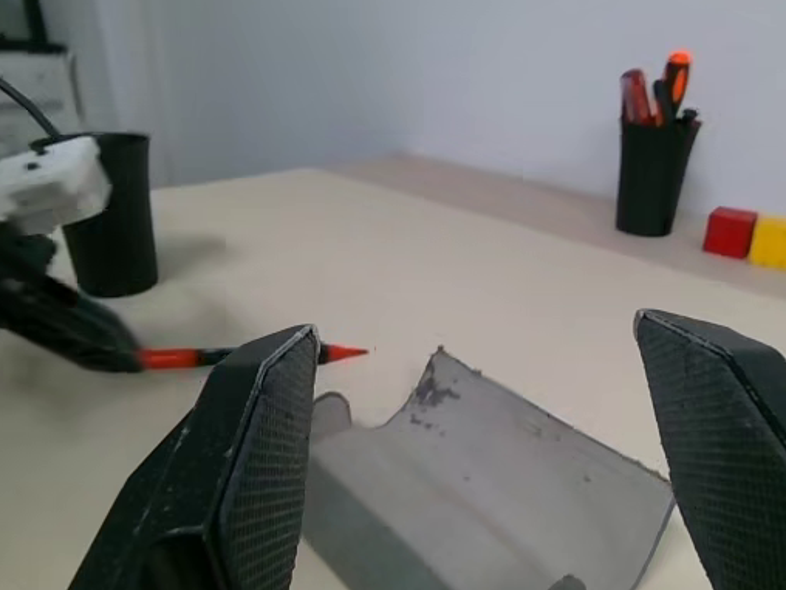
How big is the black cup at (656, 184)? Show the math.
Real size ≈ 11.3 cm
Edge pixels: (653, 236), (661, 125)
Size in the image = √((661 - 653)² + (236 - 125)²) = 111 px
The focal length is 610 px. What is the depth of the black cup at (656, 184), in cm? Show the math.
Distance from the camera = focal length · real size / size in the image = 610 · 11.3 / 111 = 62.1 cm
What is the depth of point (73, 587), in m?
0.056
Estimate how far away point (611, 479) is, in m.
0.247
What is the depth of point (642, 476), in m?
0.239
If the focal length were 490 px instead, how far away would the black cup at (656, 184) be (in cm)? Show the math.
Distance from the camera = focal length · real size / size in the image = 490 · 11.3 / 111 = 49.9 cm
